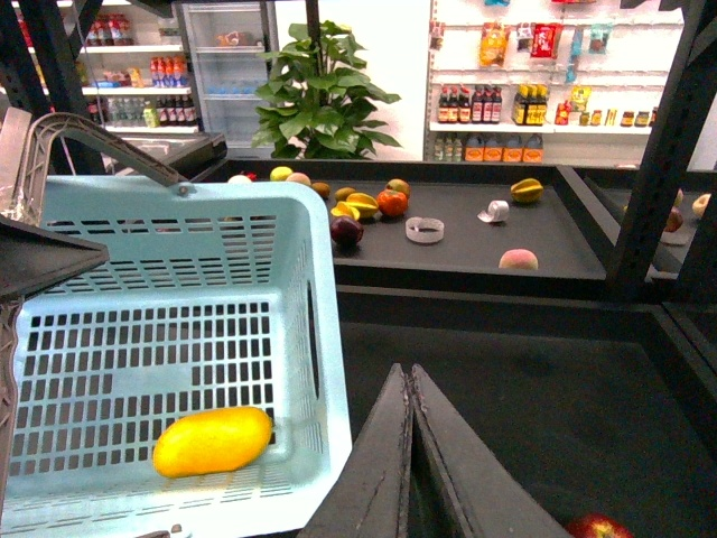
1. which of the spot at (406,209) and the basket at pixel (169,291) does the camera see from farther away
the spot at (406,209)
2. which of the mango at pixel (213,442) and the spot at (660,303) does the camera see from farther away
the spot at (660,303)
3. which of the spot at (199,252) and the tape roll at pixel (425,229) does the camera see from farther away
the tape roll at pixel (425,229)
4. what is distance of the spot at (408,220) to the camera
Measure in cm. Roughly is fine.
roughly 117 cm
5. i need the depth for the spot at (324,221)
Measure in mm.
roughly 403 mm
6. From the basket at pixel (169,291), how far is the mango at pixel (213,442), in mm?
roughly 191 mm
